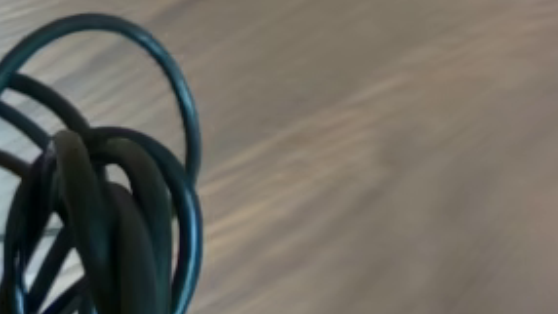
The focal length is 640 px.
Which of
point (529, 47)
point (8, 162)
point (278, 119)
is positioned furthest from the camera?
point (529, 47)

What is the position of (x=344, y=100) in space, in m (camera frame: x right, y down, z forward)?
(0.047, -0.043, 0.505)

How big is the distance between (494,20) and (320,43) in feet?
0.696

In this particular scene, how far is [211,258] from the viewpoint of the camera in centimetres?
41.2

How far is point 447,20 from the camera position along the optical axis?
594 millimetres

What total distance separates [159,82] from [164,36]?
33 millimetres

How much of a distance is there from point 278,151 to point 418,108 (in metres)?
0.150

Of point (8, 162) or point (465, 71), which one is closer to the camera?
point (8, 162)

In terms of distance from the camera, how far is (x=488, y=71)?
613mm

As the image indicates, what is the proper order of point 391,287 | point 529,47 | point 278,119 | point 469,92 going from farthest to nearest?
point 529,47, point 469,92, point 391,287, point 278,119

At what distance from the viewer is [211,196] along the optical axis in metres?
0.421

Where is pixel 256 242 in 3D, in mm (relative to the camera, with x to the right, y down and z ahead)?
(-17, 58, 435)

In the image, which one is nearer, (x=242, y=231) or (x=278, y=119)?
(x=242, y=231)

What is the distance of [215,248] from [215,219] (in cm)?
1.9

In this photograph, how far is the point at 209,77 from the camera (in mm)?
437

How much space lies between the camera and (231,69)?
448 mm

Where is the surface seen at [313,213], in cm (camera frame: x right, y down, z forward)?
(2.2, 4.1, 46.8)

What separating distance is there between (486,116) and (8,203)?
0.422 metres

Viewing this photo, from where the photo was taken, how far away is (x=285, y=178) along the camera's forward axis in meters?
0.460

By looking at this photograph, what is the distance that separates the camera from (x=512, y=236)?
59.0cm

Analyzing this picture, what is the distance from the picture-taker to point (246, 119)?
448 mm

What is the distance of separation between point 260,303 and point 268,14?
0.684 ft

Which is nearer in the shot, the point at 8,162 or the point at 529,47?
the point at 8,162
